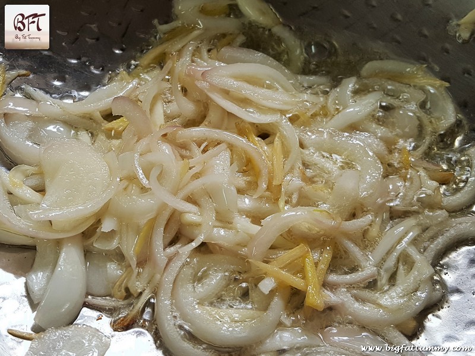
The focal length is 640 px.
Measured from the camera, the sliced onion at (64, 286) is 22.1 cm away.
